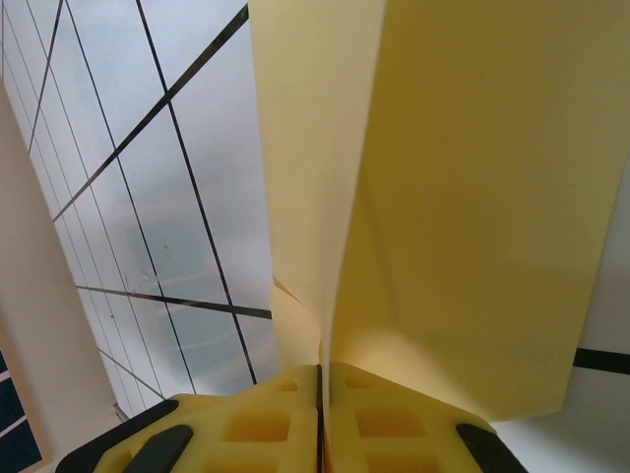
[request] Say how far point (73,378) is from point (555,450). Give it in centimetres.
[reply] around 69.3 centimetres
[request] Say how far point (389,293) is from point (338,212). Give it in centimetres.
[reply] around 2.6 centimetres
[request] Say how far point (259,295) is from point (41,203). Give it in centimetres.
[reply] around 57.7 centimetres
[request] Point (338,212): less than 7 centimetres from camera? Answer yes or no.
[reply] no
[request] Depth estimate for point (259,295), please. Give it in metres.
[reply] around 0.160 metres
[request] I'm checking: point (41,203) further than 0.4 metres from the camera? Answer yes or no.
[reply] yes
